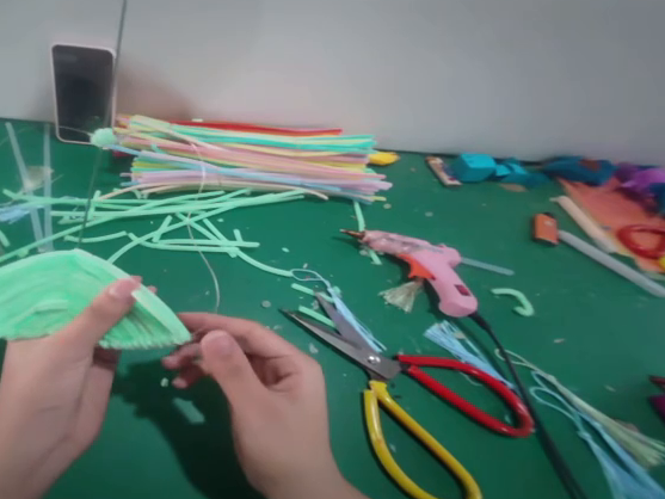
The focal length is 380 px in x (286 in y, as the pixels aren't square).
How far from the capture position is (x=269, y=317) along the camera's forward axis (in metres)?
0.361

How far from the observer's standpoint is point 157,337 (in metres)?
0.206

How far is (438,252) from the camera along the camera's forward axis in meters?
0.472

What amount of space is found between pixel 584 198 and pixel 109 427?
71.6cm

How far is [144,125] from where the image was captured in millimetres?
375

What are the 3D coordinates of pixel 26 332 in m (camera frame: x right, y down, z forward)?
(-0.166, 0.066, 0.181)

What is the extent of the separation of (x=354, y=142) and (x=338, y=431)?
38.0 centimetres

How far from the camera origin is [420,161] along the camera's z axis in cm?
64.3

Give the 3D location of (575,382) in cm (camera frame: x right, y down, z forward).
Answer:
(19.1, 14.5, 45.6)

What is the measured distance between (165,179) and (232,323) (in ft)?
0.841

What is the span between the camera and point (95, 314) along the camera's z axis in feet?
0.599

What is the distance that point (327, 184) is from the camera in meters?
0.476

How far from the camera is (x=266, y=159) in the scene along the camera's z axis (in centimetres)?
44.4

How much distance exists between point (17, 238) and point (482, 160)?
61.7 cm

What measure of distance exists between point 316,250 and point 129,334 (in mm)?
262

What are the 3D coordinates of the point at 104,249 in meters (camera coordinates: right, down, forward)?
(-0.216, 0.006, 0.332)

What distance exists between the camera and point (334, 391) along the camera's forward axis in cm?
34.5

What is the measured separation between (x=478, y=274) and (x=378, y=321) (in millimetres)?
157
